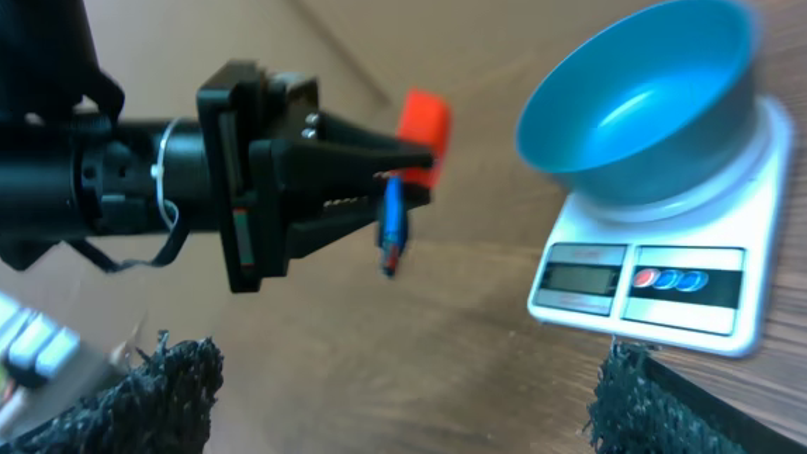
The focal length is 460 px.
| distance, fingertips to the scale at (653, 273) (centimeters) | 26.1 |
| claw tip to the blue bowl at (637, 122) distance (centimeters) | 35.5 |
